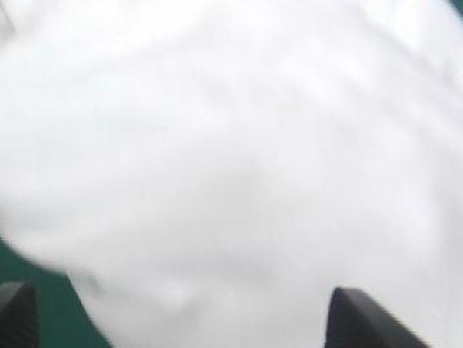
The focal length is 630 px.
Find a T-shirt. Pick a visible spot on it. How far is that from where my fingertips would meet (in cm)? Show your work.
Where the fingertips would meet: pixel (181, 330), depth ≈ 12.2 cm
T-shirt: pixel (253, 181), depth ≈ 25.3 cm
Forward = object depth - fingertip depth = 25.3 - 12.2 = 13.1 cm
Right of the fingertips ≈ 3.0 cm
Down from the fingertips ≈ -2.5 cm
Distance = √(forward² + right² + down²) = √(13.1² + 3.0² + (-2.5)²) = 13.7 cm
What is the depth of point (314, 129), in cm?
24.9
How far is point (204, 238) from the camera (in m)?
0.255
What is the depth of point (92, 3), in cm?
29.8
